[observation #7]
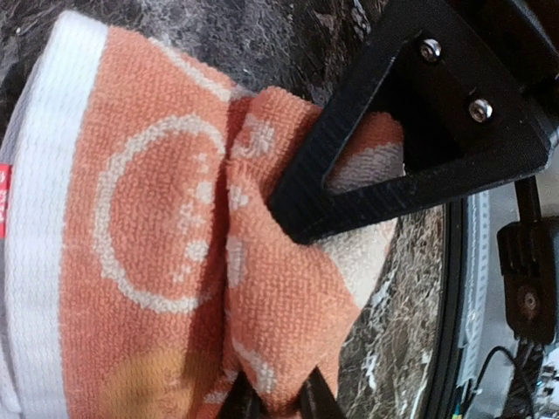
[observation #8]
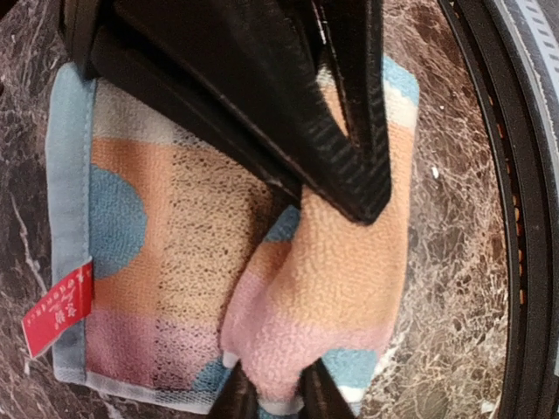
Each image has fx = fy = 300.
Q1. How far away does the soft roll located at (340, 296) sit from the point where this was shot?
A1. 7.3 centimeters

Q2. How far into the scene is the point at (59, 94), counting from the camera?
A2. 8.6 centimeters

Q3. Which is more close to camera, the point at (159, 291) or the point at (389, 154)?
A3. The point at (389, 154)

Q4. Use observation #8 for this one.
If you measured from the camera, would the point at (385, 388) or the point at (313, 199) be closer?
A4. The point at (313, 199)

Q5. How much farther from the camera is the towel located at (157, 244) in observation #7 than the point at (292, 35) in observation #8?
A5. 3.3 centimeters

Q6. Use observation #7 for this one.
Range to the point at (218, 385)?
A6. 8.8 centimeters

